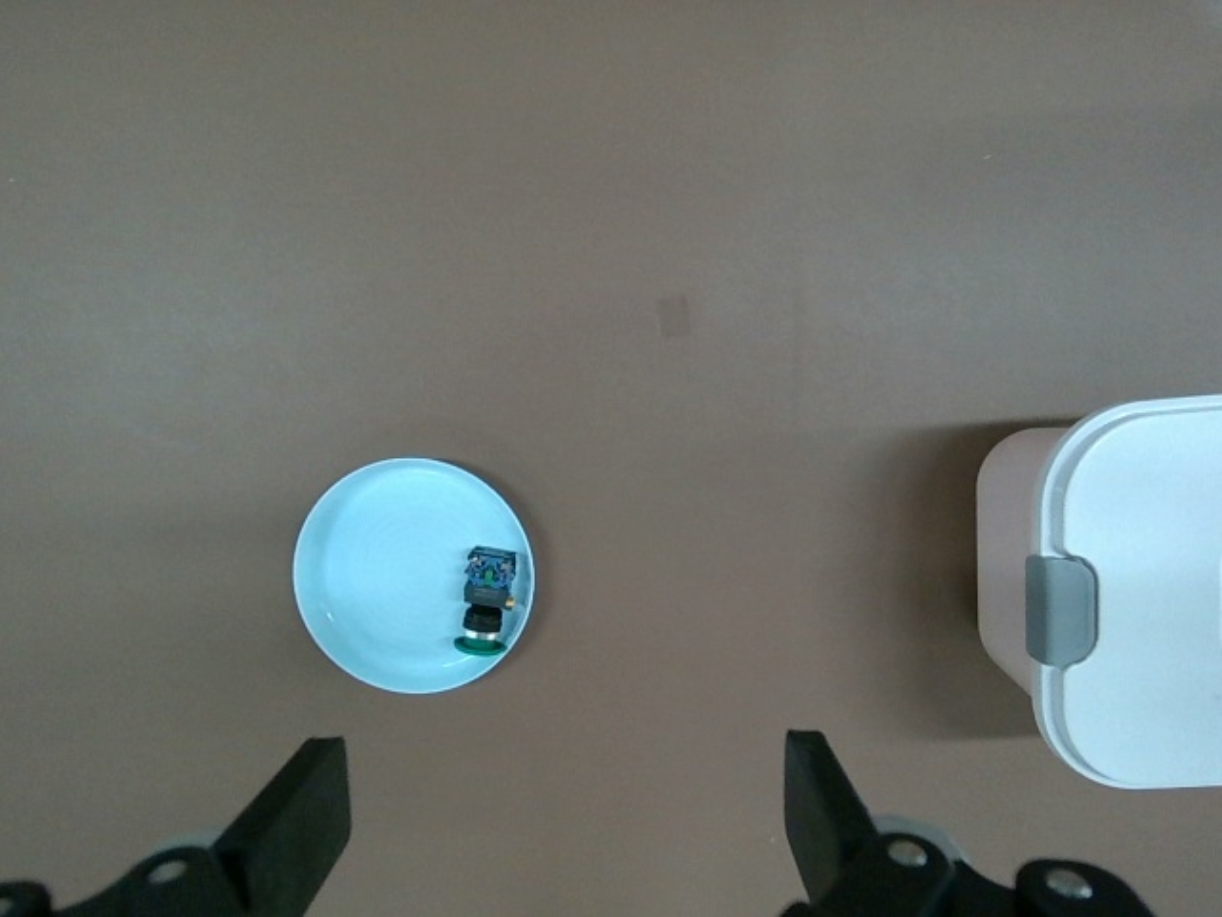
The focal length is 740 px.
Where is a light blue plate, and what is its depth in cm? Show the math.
Location: (388, 535)
Endpoints: (414, 459), (414, 692)
Apparent size = 692 - 459 = 233 px
Physical size ~ 18.2 cm
Depth = focal length * physical size / apparent size = 740 * 18.2 / 233 = 57.8 cm
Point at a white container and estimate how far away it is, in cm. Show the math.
Location: (1096, 511)
Endpoints: (1099, 413), (1099, 782)
Apparent size = 782 - 413 = 369 px
Physical size ~ 22.4 cm
Depth = focal length * physical size / apparent size = 740 * 22.4 / 369 = 44.9 cm
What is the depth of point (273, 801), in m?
0.122
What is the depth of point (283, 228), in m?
0.553
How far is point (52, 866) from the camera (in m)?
0.605
